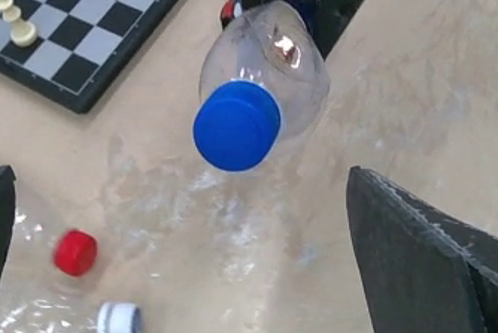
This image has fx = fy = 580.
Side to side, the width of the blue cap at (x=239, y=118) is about 3.0 centimetres.
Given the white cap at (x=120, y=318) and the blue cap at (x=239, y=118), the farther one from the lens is the white cap.
